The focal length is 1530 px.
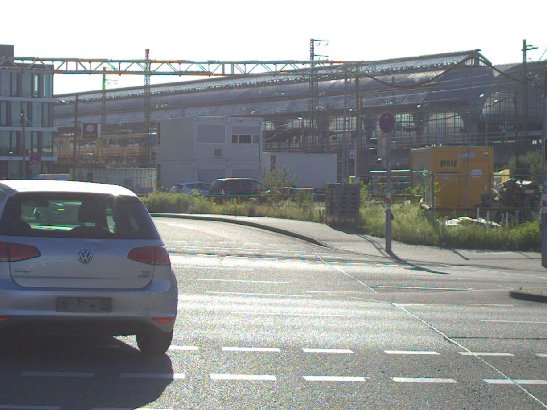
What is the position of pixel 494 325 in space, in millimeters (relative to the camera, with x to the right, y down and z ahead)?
(2476, 1343, 17114)

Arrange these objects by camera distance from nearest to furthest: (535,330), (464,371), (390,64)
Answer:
(464,371) → (535,330) → (390,64)

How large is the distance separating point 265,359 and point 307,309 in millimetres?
5665

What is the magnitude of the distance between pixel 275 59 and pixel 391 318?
113ft

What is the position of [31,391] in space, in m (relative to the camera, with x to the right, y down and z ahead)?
(-1.68, 1.28, 10.62)

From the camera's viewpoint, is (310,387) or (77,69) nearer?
(310,387)

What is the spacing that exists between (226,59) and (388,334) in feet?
120

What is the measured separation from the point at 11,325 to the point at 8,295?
0.76 feet

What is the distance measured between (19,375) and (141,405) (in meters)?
1.71

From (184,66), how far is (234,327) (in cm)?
3601

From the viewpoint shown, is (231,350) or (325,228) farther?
(325,228)

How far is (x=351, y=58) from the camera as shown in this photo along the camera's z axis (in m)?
51.8

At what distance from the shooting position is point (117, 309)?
11.7 meters

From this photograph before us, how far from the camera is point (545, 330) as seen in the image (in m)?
16.6

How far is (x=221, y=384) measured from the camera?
1126 centimetres

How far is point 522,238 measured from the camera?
42.2 m

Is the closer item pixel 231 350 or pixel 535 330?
pixel 231 350

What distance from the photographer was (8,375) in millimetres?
11478

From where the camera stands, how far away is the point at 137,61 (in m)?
51.1

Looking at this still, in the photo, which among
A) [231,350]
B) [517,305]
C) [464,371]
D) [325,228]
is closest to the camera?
[464,371]

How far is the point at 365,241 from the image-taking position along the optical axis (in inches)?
1693

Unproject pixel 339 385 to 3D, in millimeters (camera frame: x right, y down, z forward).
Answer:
(492, 1335, 11364)

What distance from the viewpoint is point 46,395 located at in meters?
10.6
